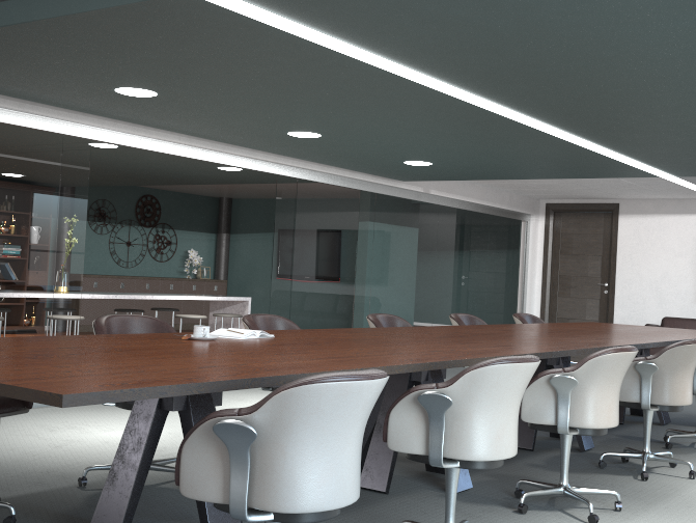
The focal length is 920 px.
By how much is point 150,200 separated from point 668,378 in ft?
36.3

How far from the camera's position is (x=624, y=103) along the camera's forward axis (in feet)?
16.3

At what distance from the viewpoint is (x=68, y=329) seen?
6.56 meters

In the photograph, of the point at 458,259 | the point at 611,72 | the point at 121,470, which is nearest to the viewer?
the point at 121,470

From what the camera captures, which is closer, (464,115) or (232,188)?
(464,115)

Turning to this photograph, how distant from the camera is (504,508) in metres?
4.11

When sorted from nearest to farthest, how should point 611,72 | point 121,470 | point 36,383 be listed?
point 36,383
point 121,470
point 611,72

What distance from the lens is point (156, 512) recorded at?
12.5 feet

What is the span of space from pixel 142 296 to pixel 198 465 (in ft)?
23.1

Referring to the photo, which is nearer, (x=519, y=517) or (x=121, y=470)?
(x=121, y=470)

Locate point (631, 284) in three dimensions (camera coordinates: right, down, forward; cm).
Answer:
(365, 30, 1173)

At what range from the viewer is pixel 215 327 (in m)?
10.2

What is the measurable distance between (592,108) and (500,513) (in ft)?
7.86

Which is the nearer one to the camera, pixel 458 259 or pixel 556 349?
pixel 556 349

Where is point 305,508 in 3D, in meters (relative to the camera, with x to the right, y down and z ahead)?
(-0.11, 0.63, 2.33)

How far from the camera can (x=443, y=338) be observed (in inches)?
187

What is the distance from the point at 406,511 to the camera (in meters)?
4.00

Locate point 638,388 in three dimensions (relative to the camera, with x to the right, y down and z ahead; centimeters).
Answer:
(158, 69, 495)

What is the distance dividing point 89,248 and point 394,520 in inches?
427

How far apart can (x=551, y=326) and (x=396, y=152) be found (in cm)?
188

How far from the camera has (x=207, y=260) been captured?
15791 mm

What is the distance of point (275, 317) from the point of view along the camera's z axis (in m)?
5.30

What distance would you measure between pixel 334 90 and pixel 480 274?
6608 mm
